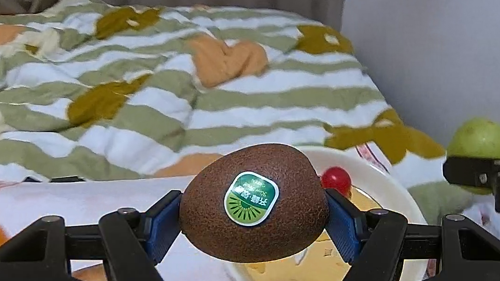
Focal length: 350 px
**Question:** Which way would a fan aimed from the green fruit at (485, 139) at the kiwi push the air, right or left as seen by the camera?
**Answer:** left

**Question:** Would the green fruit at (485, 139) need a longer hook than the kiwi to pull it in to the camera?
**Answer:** yes

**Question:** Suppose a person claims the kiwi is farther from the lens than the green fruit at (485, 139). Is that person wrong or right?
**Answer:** wrong

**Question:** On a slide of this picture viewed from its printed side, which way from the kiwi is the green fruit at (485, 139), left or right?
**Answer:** right

